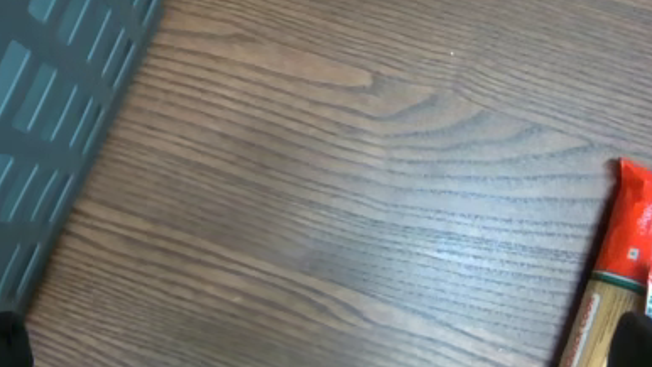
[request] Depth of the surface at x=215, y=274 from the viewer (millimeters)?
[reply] The surface at x=215, y=274 sits about 310 mm away.
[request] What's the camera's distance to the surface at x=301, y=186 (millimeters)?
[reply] 316 mm.
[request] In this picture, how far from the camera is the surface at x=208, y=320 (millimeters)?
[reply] Approximately 307 mm.
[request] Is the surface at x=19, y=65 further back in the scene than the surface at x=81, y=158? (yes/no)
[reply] no
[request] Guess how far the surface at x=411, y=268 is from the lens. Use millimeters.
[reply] Close to 311 mm.
